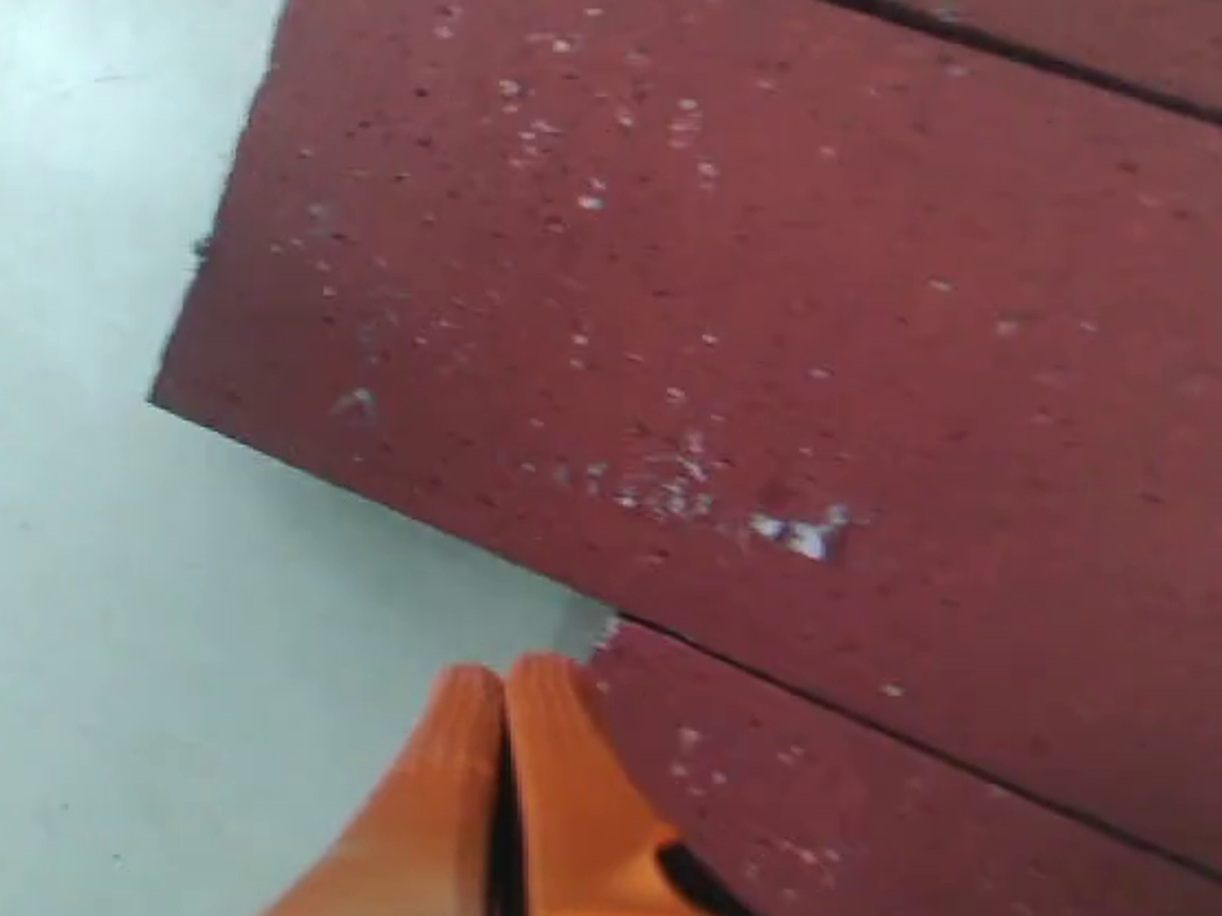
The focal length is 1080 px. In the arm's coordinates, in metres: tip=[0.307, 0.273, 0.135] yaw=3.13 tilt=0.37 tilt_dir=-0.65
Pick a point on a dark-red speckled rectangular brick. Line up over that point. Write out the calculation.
Dark-red speckled rectangular brick: at (628, 276)
Where the gripper would land: (650, 558)
Error right in the picture ≈ -0.008 m
Error up in the picture ≈ 0.054 m
Picture right, in the arm's axes = (cos(yaw), sin(yaw)) = (cos(3.13), sin(3.13)) = (-1.000, 0.012)
Picture up, in the arm's axes = (-sin(yaw), cos(yaw)) = (-0.012, -1.000)
Move = error right × picture right + error up × picture up = -0.008 × (-1.000, 0.012) + 0.054 × (-0.012, -1.000) = (0.007, -0.054) m
Target = tip + move = (0.307, 0.273) + (0.007, -0.054) = (0.314, 0.219) m
Distance to move = √(0.007² + (-0.054)²) = 0.054 m
Lined up before moving (within 0.02 m)? 0.054 ≥ 0.02, so no
